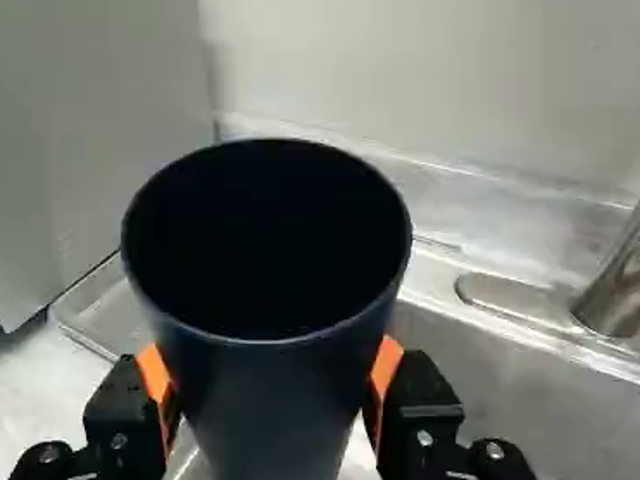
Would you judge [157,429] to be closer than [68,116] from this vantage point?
Yes

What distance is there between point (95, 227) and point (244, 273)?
12.48 inches

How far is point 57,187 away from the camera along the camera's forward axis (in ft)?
1.156

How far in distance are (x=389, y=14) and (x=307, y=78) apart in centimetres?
11.8

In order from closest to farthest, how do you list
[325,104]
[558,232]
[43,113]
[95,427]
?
[95,427]
[43,113]
[558,232]
[325,104]

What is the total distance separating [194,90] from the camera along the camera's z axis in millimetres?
492

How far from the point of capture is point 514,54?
43.6cm

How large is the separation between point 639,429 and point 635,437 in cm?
1.2

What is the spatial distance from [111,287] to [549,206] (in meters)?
0.485

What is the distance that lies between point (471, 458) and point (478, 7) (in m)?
0.429

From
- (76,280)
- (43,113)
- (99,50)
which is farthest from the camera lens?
(76,280)

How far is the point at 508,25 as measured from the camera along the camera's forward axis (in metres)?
0.425

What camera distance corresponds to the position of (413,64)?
47.6cm

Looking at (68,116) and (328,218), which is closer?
(328,218)

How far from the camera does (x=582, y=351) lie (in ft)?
1.343

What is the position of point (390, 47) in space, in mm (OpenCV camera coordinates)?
(75, -209, 475)

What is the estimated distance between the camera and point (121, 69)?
1.267ft

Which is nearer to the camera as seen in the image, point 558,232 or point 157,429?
point 157,429

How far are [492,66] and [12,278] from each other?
1.658 feet

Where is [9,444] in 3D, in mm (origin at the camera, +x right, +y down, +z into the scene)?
(-252, 167, 295)

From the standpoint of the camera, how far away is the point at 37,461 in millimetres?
103

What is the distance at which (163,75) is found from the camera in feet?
1.443

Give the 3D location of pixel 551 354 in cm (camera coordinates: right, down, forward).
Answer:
(21.6, 11.0, 41.3)
